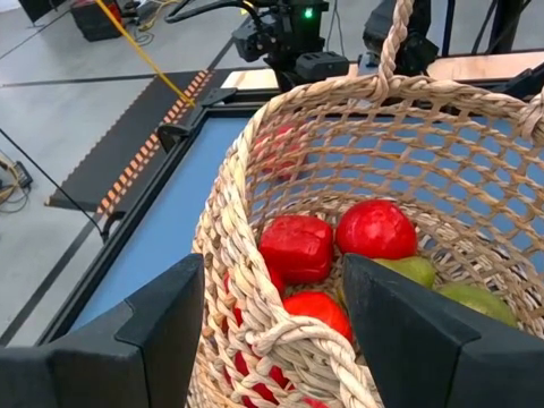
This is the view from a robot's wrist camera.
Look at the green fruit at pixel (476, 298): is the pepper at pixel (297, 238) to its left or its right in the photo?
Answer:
left
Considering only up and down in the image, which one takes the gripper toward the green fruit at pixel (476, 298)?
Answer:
down
